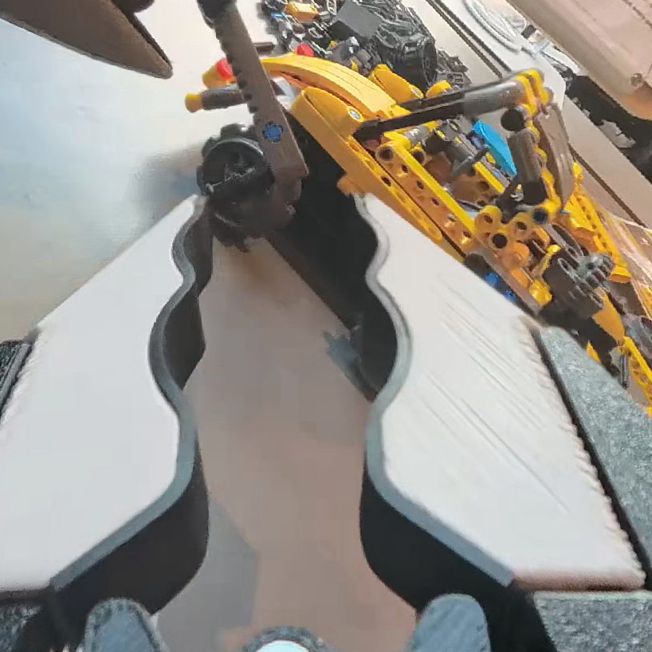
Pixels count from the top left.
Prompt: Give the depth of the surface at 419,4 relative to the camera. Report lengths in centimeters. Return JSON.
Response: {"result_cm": 57.1}

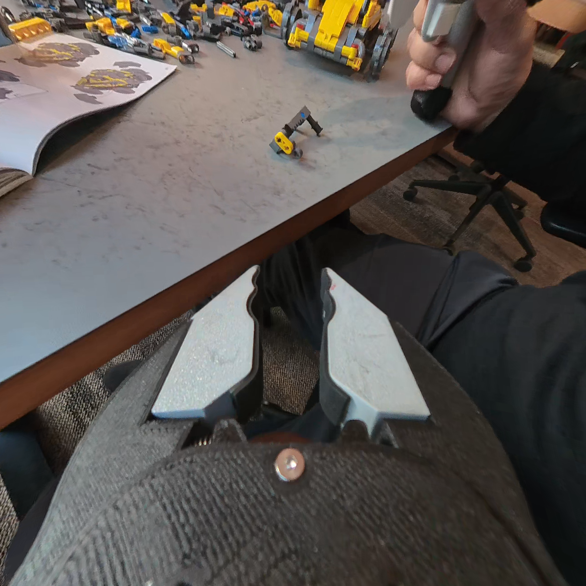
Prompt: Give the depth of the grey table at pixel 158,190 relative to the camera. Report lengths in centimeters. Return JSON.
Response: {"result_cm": 15.8}

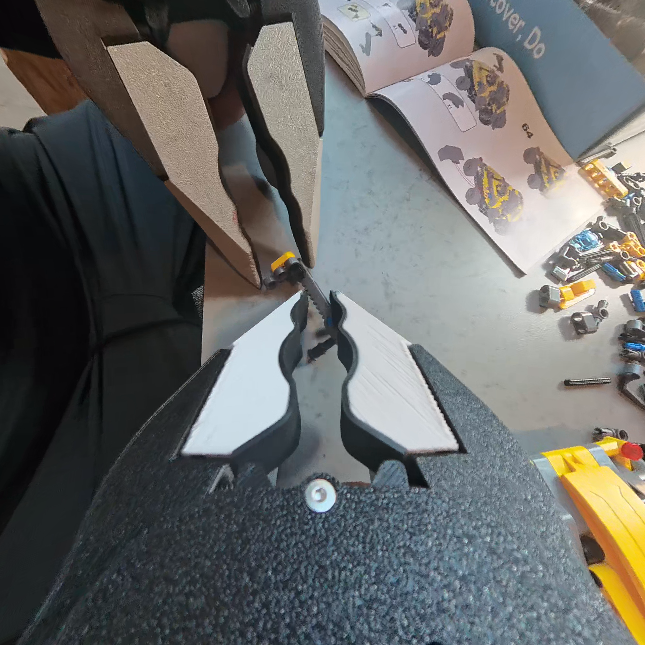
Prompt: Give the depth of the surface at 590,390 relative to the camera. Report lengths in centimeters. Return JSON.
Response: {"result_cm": 17.2}

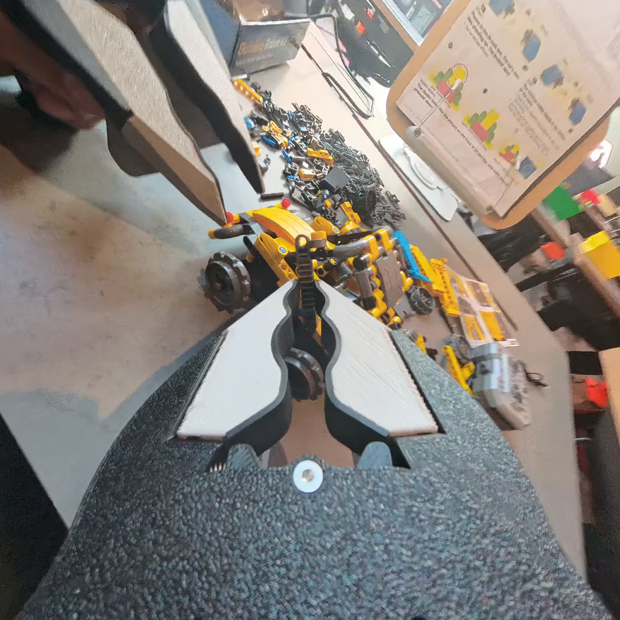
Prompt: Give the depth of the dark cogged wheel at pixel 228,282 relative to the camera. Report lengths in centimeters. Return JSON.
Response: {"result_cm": 17.4}

